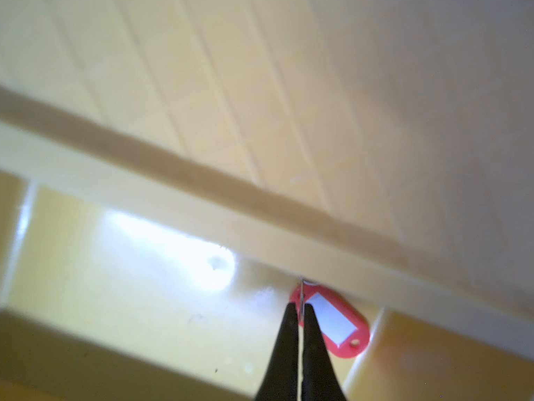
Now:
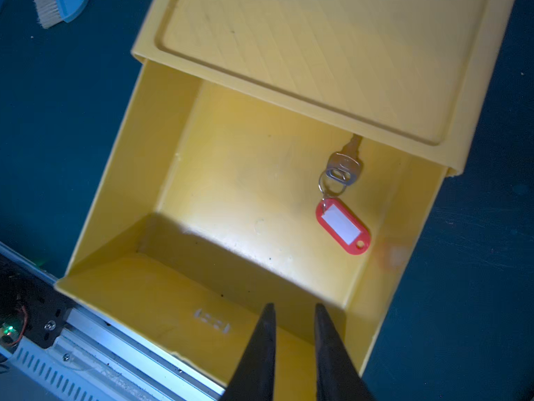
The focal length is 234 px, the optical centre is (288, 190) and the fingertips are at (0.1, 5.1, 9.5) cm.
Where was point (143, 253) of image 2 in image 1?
out of view
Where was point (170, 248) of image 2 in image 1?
[36, 363]
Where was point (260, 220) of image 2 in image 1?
[196, 317]
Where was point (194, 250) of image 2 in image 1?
[85, 365]
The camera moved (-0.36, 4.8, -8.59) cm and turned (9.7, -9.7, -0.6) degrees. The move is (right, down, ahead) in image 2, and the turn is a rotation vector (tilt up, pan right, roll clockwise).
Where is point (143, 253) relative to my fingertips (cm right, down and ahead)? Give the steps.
In image 1: out of view, so can't triangulate
Depth ≈ 20.6 cm
Right of the camera ≈ -12.9 cm
Down from the camera ≈ 5.2 cm
From the fingertips = (right, down, depth) − fingertips = (-12.9, 5.2, 20.6) − (0.1, 5.1, 9.5) = (-13.0, 0.1, 11.1) cm
Is that point where the fingertips would close? no
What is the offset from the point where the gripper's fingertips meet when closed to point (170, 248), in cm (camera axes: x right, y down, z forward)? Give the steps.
In image 1: (36, 363)
Lens distortion: small
Corrected for the turn = (36, 363) rotated by (-9.7, 9.7, 0.6) degrees = (81, 395)
Shift in y = 395 − 248 = 147 px
Pixels from centre = 395 − 190 = 205 px
Depth = (focal length × move down − pixels from centre × move ahead) ÷ shift = (234 × 4.8 − 205 × (-8.59)) ÷ 147 = (1123.2 − (-1760.95)) ÷ 147 = 2884.15 ÷ 147 = 19.6 cm
Right of the camera ≈ -9.9 cm
Down from the camera ≈ 4.5 cm
From the fingertips = (right, down, depth) − fingertips = (-9.9, 4.5, 19.6) − (0.1, 5.1, 9.5) = (-10.0, -0.6, 10.1) cm
Is that point where the fingertips would close? no
